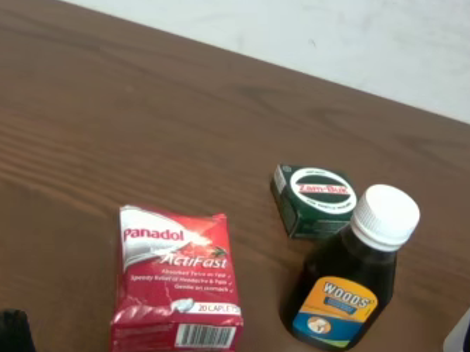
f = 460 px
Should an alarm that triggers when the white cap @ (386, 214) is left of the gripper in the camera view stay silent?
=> yes
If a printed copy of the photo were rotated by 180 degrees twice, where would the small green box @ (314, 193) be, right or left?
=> right
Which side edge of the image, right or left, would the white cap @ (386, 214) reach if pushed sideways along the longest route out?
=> left
